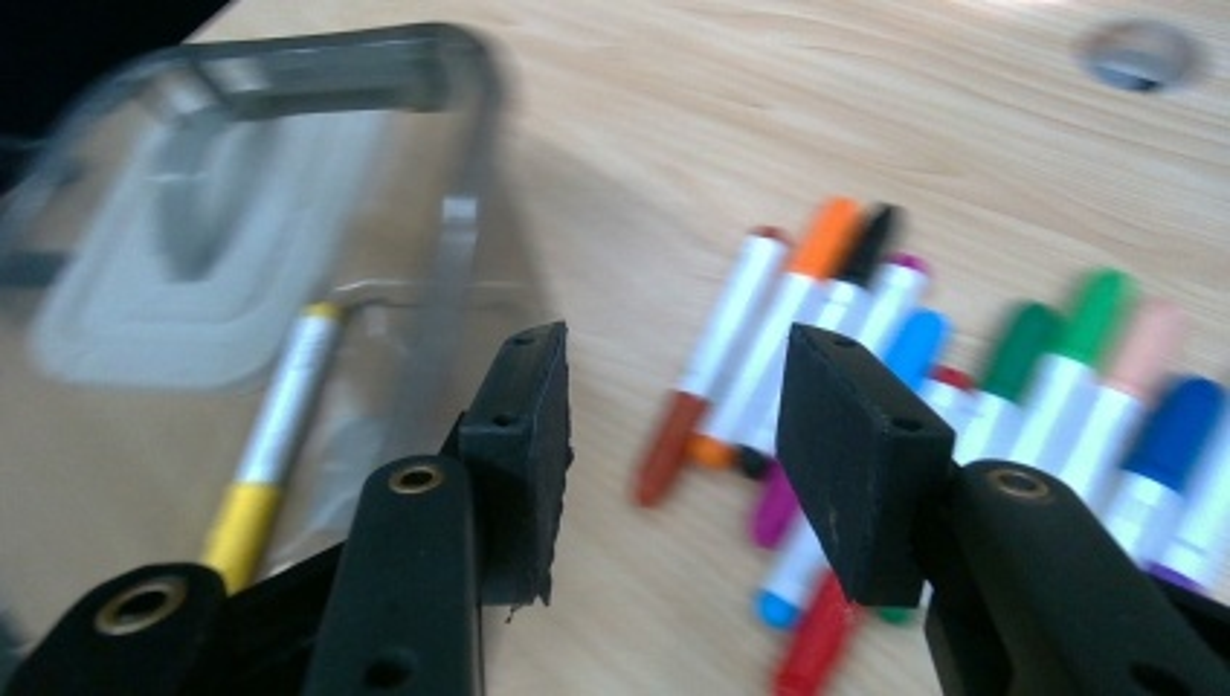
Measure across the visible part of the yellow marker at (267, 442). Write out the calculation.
Physical size ≈ 2.1 cm
Opposite edges: (249, 435), (295, 453)
Size in the image = √((295 - 249)² + (453 - 435)²) = 49 px
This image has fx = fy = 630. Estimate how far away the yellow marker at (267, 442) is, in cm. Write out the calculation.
Depth = focal length · physical size / size in the image = 630 · 2.1 / 49 = 27.0 cm
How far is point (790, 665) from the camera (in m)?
0.20
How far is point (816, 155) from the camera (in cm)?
30.9
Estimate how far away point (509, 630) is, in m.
0.24
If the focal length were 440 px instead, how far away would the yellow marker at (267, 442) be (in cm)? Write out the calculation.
Depth = focal length · physical size / size in the image = 440 · 2.1 / 49 = 18.9 cm
